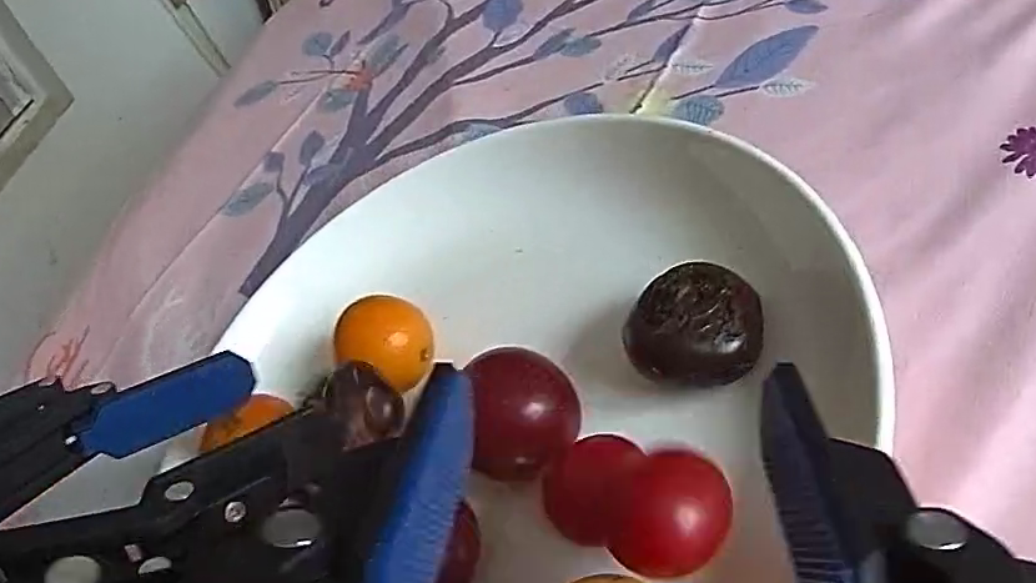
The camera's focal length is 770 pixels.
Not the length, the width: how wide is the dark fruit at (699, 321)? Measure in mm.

40 mm or so.

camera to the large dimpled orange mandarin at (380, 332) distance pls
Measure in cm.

Its depth is about 25.0 cm.

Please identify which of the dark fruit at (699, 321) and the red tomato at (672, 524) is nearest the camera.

Going with the red tomato.

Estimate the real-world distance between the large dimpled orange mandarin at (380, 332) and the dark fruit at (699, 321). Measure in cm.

Best guess: 11.1 cm.

